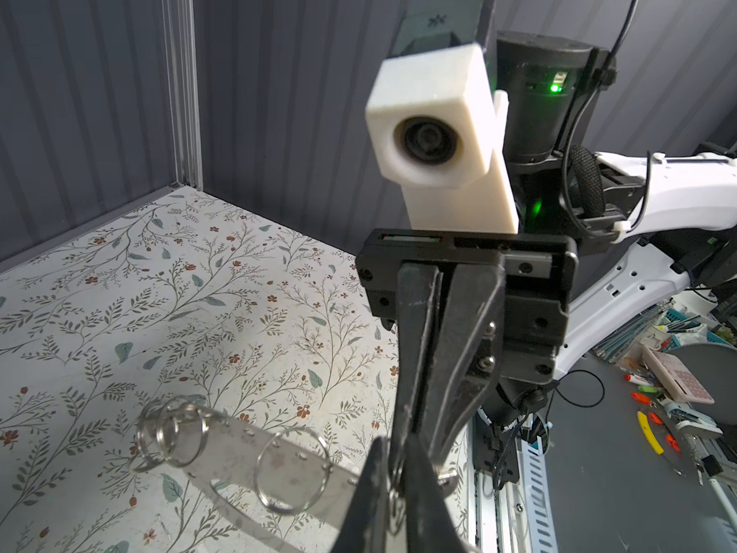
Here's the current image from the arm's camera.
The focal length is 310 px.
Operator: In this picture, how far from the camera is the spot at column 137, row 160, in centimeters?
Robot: 66 cm
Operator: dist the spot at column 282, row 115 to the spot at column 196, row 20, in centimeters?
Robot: 21 cm
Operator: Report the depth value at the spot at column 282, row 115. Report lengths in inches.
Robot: 26 in
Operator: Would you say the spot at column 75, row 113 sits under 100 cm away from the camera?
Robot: Yep
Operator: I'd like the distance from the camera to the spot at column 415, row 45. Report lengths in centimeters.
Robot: 9 cm
